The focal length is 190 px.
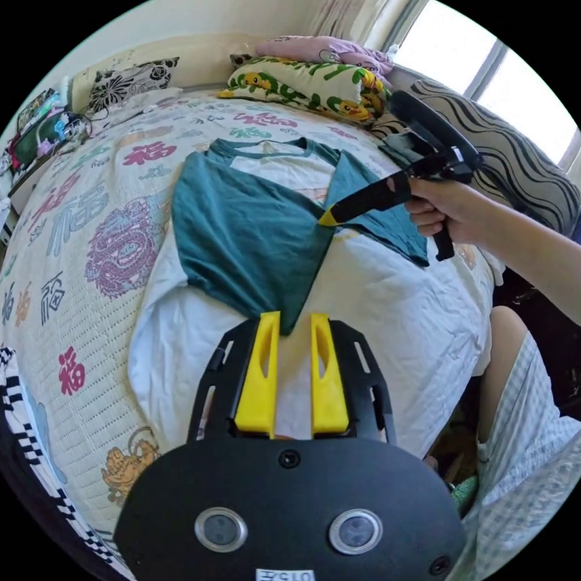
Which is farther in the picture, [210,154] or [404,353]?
[210,154]

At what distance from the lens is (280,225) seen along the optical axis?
0.286 metres

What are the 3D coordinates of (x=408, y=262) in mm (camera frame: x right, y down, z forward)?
(222, -57, 319)

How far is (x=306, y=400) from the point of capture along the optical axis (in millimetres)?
178

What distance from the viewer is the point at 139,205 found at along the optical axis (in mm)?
268

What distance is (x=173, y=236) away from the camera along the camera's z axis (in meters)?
0.242

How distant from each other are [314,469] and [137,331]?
0.230 meters

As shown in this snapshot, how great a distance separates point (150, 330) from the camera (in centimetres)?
17.9

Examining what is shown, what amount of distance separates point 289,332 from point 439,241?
0.229m

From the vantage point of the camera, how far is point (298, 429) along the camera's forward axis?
16.2 centimetres

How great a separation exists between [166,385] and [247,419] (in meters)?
0.159

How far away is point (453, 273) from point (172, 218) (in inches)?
23.00

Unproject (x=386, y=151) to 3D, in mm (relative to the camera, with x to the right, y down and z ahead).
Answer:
(469, -709, 744)

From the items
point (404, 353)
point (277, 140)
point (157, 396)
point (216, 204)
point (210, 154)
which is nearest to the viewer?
point (157, 396)

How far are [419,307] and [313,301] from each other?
7.41 inches

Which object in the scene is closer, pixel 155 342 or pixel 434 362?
pixel 155 342

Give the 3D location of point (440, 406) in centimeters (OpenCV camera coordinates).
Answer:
(22.9, 17.1, 19.9)

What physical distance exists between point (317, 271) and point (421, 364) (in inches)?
7.97

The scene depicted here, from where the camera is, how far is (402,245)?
0.339 meters

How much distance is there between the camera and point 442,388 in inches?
8.34

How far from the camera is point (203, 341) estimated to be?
0.188 metres

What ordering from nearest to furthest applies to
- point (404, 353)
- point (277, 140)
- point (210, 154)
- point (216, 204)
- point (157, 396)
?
1. point (157, 396)
2. point (404, 353)
3. point (216, 204)
4. point (210, 154)
5. point (277, 140)
